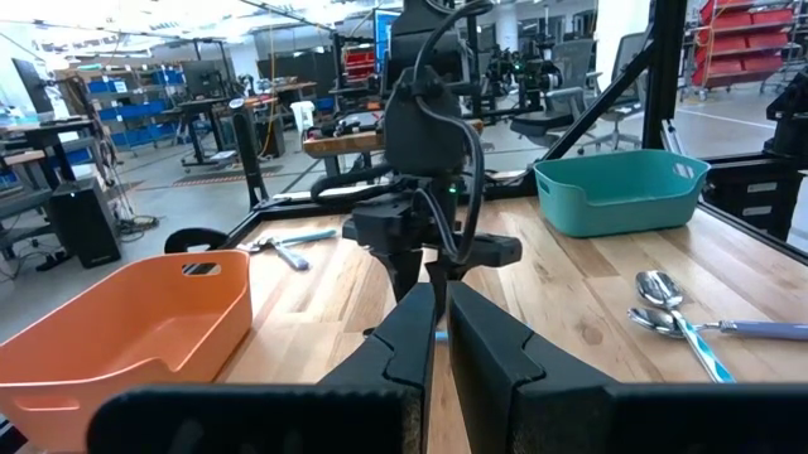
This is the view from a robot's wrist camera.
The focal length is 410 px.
How far should the end effector advance along its axis to be level with the light blue handle @ <720, 373>? 15 centimeters
Relative to where the hand is now, is the silver spoon @ <658, 289> left or right? right
I want to point straight at the light blue handle @ <720, 373>. In my camera view, up or down? down
Measured only along the gripper's pointing direction, how far away from the fingertips is the silver spoon @ <658, 289>? 25 centimeters
